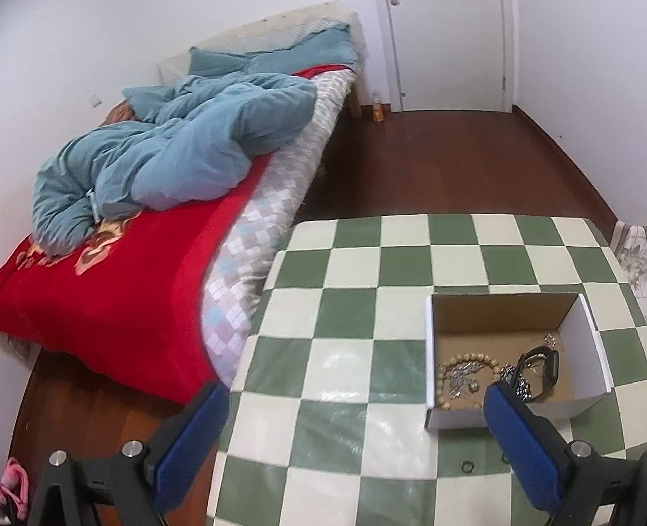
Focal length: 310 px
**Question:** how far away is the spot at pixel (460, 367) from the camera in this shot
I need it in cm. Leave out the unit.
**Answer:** 30.7

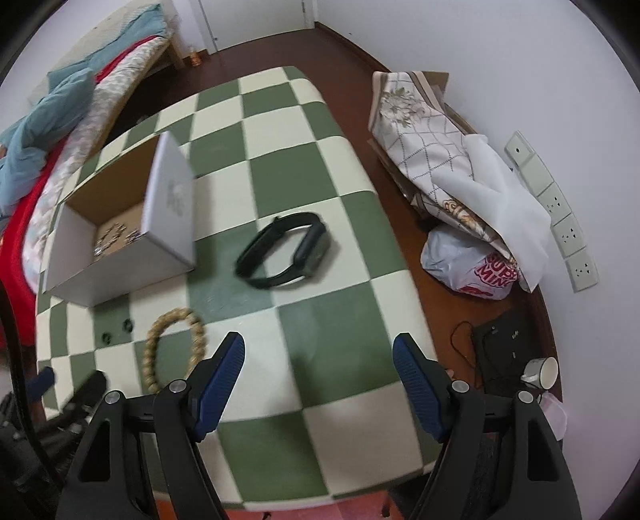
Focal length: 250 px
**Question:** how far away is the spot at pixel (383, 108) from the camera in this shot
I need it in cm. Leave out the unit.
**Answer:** 53.3

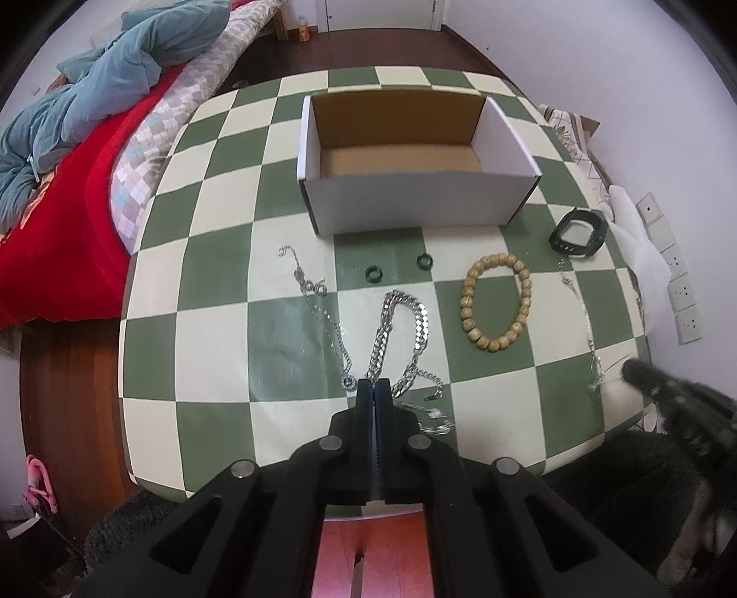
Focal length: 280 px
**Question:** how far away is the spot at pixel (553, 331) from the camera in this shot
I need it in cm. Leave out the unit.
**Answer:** 21.3

